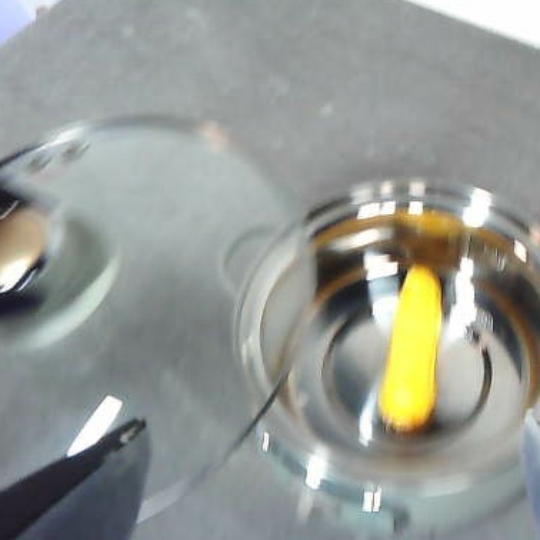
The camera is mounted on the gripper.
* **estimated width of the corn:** 37 millimetres
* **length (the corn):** 128 millimetres
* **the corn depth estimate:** 473 millimetres
